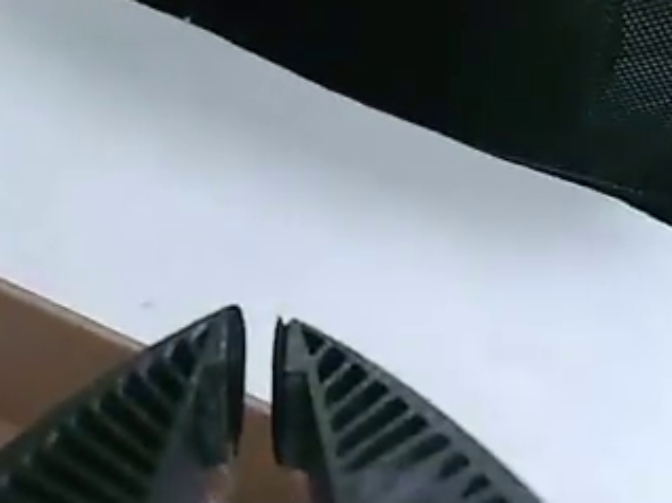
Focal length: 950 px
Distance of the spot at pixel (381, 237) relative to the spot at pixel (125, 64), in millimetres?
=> Somewhere around 143 mm.
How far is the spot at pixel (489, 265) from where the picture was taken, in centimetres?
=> It's 39.8 cm away.
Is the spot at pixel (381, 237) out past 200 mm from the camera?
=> Yes.
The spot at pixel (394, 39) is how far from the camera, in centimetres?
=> About 53.8 cm from the camera.
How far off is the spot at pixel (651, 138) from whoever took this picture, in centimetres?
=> Roughly 53.4 cm.
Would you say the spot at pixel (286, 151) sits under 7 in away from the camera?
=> No.
